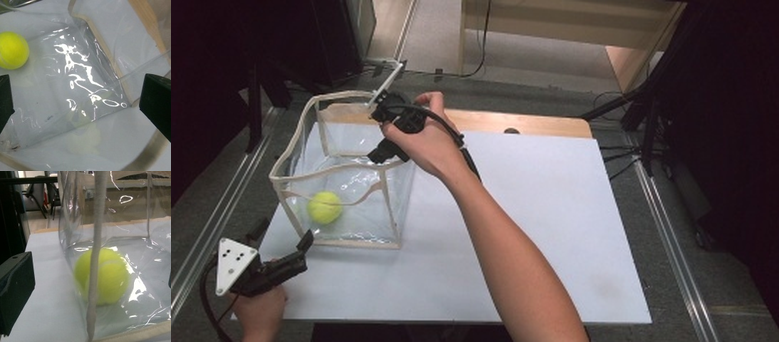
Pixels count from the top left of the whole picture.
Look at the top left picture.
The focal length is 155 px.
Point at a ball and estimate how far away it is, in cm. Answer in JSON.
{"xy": [9, 50], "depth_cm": 25.3}
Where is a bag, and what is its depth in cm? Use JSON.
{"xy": [82, 107], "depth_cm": 28.8}
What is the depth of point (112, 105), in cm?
28.8
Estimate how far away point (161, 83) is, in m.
0.083
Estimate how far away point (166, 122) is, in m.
0.080
